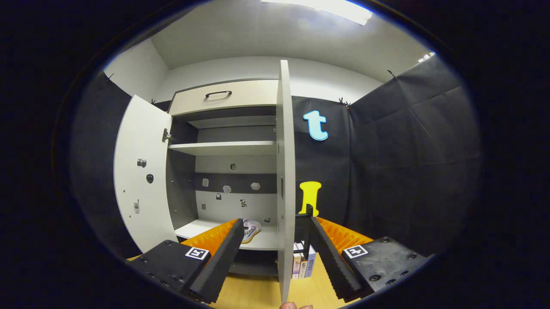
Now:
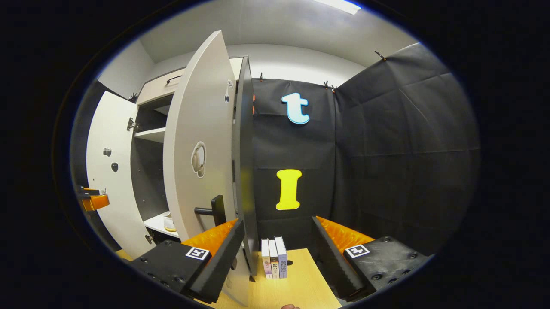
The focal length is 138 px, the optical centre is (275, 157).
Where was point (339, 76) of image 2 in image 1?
[351, 91]
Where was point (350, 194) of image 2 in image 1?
[364, 202]
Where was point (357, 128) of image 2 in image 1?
[370, 144]
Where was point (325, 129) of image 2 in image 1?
[341, 145]
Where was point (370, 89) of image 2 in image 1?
[381, 108]
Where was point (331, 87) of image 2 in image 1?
[346, 104]
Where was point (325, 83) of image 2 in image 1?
[340, 100]
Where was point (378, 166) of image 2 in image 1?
[388, 177]
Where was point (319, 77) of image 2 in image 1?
[334, 93]
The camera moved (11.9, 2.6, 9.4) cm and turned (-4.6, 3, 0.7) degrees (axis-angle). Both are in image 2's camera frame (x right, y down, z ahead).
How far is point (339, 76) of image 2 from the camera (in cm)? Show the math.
In image 1: (351, 91)
Lens distortion: too large to triangulate
Estimated depth ≈ 115.4 cm
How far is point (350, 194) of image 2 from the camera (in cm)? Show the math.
In image 1: (364, 202)
Lens distortion: too large to triangulate
Estimated depth ≈ 77.7 cm
